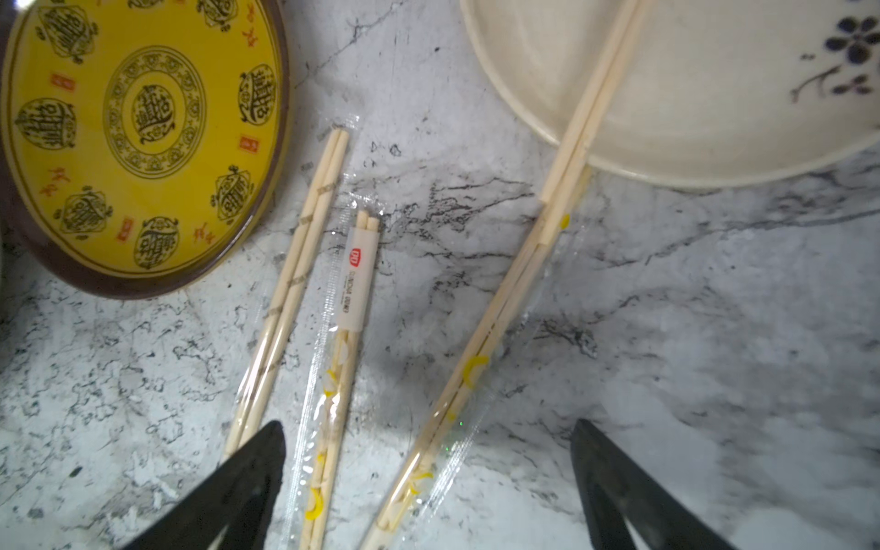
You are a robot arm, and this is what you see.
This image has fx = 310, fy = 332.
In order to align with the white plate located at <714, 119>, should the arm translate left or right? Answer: Right.
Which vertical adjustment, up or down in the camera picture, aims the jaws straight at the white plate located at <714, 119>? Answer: Up.
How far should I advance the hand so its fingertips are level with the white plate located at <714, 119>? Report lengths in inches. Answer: 2.0 inches.
